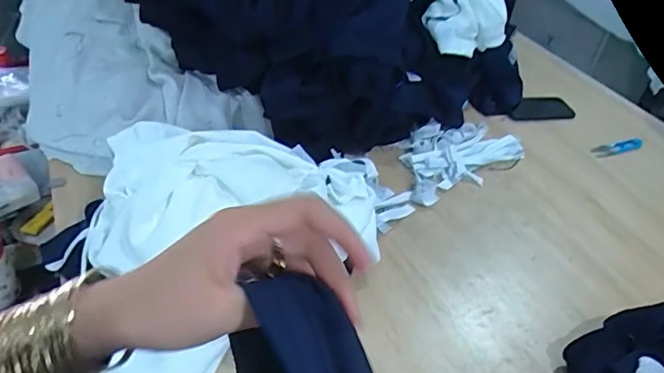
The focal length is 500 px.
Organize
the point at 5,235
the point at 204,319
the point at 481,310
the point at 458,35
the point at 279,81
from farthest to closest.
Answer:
the point at 5,235 > the point at 458,35 > the point at 279,81 > the point at 481,310 > the point at 204,319

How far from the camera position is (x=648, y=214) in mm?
861

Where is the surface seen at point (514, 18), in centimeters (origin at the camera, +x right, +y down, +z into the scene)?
(82.7, -75.9, 227.9)

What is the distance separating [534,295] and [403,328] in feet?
0.684

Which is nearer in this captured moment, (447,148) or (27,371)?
(27,371)

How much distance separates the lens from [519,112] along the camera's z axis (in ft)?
3.483

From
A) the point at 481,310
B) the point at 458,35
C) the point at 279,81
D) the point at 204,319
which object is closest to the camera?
the point at 204,319

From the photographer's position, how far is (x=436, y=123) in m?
0.963

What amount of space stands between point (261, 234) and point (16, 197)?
1.059m

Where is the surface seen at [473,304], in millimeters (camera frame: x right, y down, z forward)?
(196, 164, 699)

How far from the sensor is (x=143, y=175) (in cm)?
66.0

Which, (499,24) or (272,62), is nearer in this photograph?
(272,62)

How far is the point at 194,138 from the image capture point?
2.222 ft

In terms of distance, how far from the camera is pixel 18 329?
263 millimetres

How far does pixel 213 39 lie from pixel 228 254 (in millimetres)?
723

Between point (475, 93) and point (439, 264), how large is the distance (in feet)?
1.451

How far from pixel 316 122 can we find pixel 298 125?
31 millimetres

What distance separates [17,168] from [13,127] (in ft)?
0.370

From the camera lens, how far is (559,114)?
1071mm

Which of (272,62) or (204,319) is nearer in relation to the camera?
(204,319)

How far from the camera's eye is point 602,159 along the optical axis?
0.964 m

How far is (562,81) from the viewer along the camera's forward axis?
1.153 metres

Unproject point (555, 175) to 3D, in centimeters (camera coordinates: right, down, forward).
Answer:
(40.8, -2.1, 92.1)
